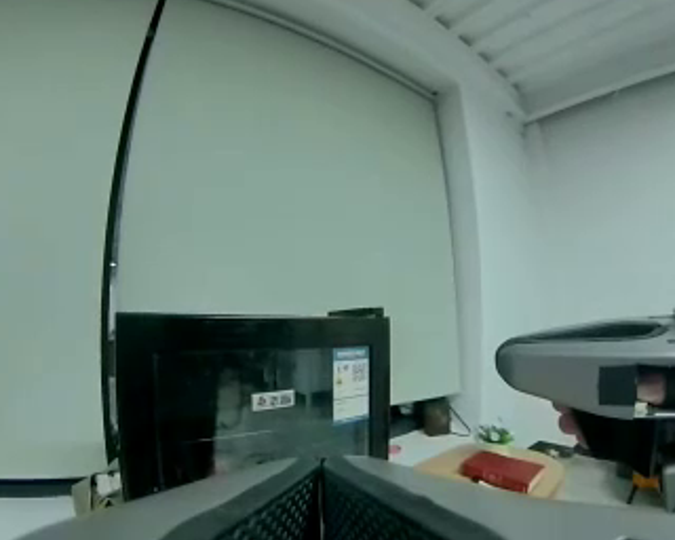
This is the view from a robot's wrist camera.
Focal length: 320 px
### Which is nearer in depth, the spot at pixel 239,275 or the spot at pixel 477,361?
The spot at pixel 239,275

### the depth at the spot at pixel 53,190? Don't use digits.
Eighty-two centimetres

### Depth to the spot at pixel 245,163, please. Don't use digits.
One hundred twenty-four centimetres

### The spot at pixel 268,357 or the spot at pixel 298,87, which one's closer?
The spot at pixel 268,357

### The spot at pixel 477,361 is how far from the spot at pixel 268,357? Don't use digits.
One hundred sixty-one centimetres

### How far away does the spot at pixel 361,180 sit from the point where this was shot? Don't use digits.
One hundred fifty-seven centimetres

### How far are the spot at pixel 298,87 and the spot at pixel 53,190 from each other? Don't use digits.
One hundred fourteen centimetres

